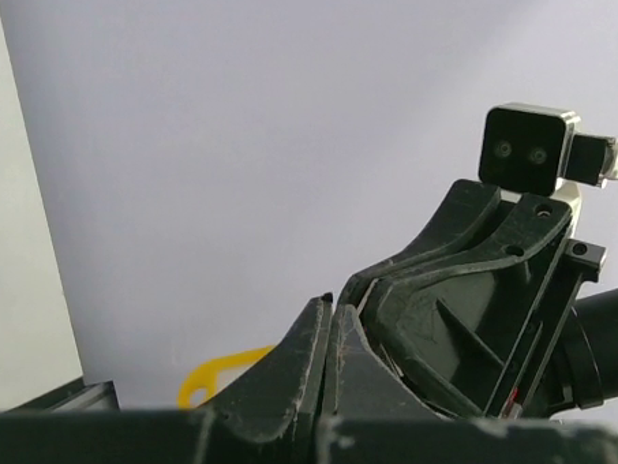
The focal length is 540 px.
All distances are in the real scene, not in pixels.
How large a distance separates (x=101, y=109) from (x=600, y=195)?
71.0 cm

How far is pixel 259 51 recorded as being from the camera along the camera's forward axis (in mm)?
769

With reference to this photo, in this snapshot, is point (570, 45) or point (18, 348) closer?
point (18, 348)

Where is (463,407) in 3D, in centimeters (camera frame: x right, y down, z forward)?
(5.5, 6.2, 18.4)

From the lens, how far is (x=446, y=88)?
29.12 inches

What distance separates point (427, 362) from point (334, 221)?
22.54 inches

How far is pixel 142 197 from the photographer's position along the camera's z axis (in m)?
0.78

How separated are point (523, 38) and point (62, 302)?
0.72 metres

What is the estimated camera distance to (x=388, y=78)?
0.75m

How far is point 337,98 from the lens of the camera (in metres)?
0.76

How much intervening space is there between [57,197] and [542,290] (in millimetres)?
734

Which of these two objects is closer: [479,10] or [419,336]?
[419,336]

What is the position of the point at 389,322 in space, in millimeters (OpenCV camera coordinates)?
(24, 27, 155)

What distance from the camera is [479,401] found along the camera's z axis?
0.20 metres

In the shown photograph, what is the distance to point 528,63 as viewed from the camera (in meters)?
0.73

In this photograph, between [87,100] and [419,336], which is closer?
[419,336]

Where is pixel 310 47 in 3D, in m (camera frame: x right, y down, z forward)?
(0.003, -0.259, 0.762)

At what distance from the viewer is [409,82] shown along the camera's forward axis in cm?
74.5

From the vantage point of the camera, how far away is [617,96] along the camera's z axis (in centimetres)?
71.4

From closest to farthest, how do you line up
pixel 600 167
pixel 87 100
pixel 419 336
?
pixel 419 336 → pixel 600 167 → pixel 87 100

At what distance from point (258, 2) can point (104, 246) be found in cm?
40.8

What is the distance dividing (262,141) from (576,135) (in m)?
0.56

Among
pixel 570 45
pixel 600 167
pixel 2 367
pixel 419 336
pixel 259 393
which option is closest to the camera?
pixel 259 393
